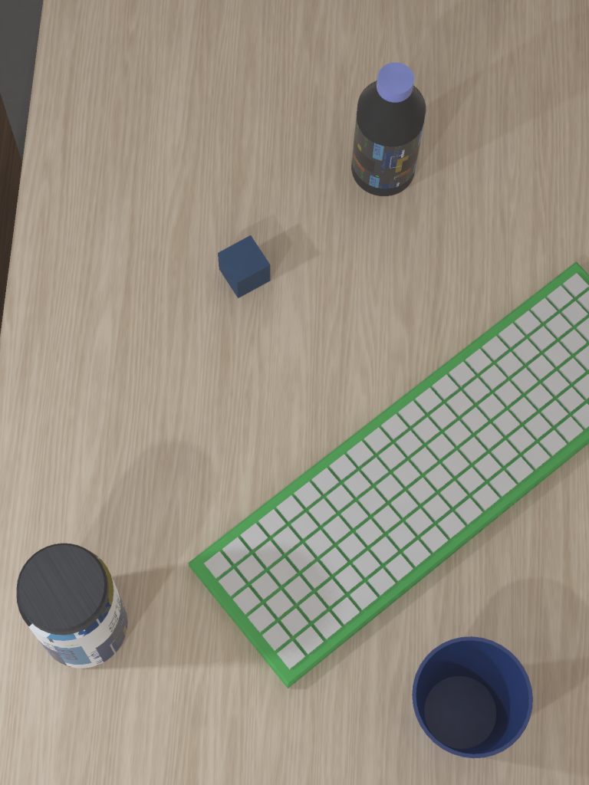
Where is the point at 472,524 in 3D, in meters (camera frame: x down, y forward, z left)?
(0.110, 1.264, -0.147)

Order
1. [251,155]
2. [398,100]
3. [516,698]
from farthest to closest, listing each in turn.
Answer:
[251,155], [398,100], [516,698]

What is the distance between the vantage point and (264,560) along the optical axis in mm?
1249

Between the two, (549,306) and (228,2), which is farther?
(228,2)

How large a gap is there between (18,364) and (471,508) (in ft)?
1.338

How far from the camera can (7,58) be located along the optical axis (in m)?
2.309

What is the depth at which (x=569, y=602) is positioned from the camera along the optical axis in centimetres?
125.7

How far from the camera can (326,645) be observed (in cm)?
122.8

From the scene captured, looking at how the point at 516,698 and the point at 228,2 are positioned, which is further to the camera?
the point at 228,2

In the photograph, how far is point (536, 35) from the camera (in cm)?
144.5

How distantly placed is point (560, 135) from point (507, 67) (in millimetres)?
85

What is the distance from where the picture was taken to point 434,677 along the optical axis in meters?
1.208

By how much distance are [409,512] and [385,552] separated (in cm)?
4.0

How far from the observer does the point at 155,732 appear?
1.216 m

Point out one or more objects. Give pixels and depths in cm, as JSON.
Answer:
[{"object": "cup", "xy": [472, 697], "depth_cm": 122.5}, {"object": "keyboard", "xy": [409, 485], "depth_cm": 127.5}]

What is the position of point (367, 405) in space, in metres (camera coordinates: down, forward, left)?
(0.011, 1.314, -0.063)

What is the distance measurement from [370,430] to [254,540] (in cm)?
13.8

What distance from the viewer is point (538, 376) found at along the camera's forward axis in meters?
1.307
